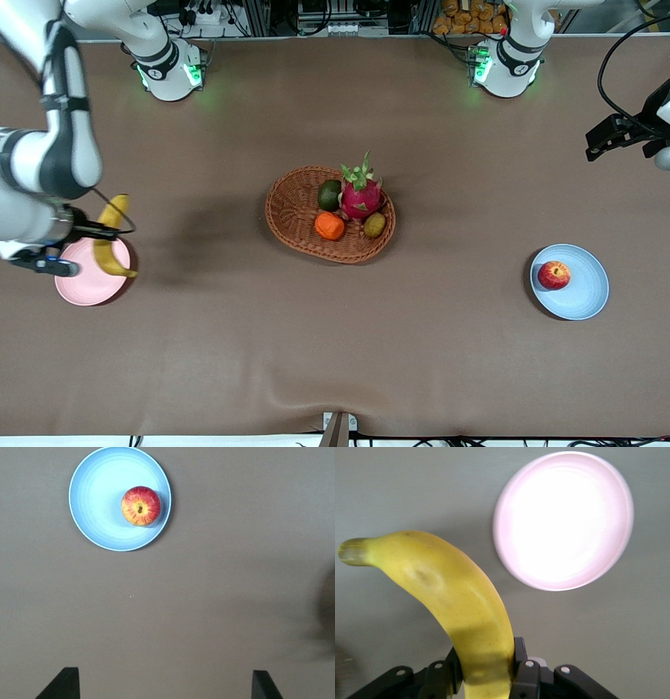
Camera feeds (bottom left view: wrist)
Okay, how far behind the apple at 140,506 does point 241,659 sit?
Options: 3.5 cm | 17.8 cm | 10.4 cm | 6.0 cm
10.4 cm
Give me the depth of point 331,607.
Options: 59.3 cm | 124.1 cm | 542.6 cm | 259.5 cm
59.3 cm
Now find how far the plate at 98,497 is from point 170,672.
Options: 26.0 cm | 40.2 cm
40.2 cm
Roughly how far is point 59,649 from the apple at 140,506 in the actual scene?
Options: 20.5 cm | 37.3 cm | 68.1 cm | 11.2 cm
37.3 cm
